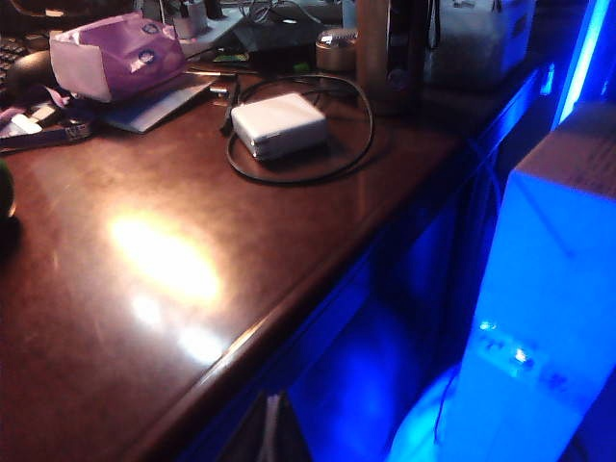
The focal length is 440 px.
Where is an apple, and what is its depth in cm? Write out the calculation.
Location: (5, 192)
Edges: (7, 167), (7, 218)
Span in the image = 218 - 167 = 51 px
Actual span ≈ 4.2 cm
Distance from the camera = focal length × actual span / span in the image = 440 × 4.2 / 51 = 36.2 cm
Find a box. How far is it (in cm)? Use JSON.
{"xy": [568, 290], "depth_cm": 33.7}
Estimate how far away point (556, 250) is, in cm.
32.7
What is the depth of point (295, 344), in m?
0.27
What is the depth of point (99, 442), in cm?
21.3
